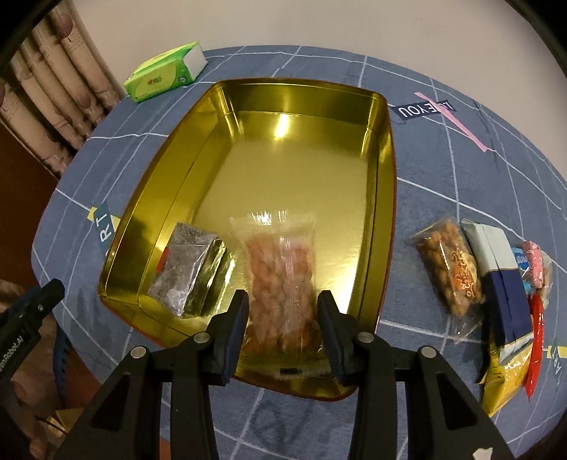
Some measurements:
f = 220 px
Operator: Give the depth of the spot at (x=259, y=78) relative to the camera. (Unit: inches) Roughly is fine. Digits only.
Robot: 7
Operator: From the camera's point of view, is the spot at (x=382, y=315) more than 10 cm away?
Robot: yes
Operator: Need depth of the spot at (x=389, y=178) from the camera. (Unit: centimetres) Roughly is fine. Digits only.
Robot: 13
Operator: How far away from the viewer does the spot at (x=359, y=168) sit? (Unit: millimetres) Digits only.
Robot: 181
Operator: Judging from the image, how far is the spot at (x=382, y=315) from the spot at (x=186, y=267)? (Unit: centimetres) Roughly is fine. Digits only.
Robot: 14
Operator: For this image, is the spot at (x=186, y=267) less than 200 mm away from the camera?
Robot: yes
